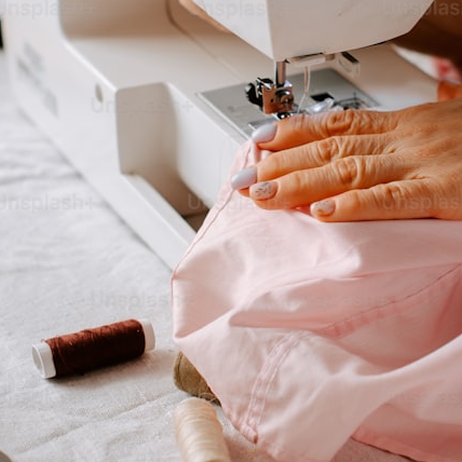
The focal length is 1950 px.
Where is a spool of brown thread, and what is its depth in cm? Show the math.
Position in the image: (92, 349)
Edge pixels: (35, 362), (152, 334)
Span in pixels = √((152 − 35)² + (362 − 334)²) = 120 px
Actual span ≈ 5.7 cm
Distance from the camera = focal length × actual span ÷ span in pixels = 1950 × 5.7 ÷ 120 = 92.6 cm
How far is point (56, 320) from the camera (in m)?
0.971
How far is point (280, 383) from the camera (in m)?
0.859
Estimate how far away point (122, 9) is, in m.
1.121
